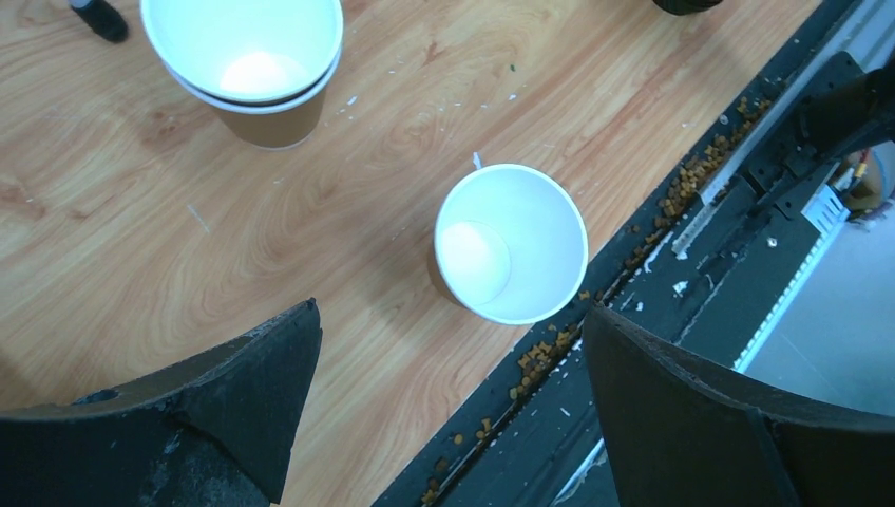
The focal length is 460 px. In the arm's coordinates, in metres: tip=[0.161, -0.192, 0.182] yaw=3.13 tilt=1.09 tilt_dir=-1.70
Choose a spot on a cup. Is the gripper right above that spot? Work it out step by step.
Cup: pixel (511, 232)
Going straight down, the gripper lands at: (392, 327)
Offset right in the picture ≈ 0.079 m
Offset up in the picture ≈ 0.067 m
Picture right, in the arm's axes = (cos(yaw), sin(yaw)) = (cos(3.13), sin(3.13)) = (-1.000, 0.012)
Picture up, in the arm's axes = (-sin(yaw), cos(yaw)) = (-0.012, -1.000)
Move = offset right × picture right + offset up × picture up = 0.079 × (-1.000, 0.012) + 0.067 × (-0.012, -1.000) = (-0.080, -0.066) m
New position = tip + move = (0.161, -0.192) + (-0.080, -0.066) = (0.081, -0.258) m
Length of the move = √((-0.080)² + (-0.066)²) = 0.104 m
Lined up (within 0.02 m)? 0.104 ≥ 0.02, so no
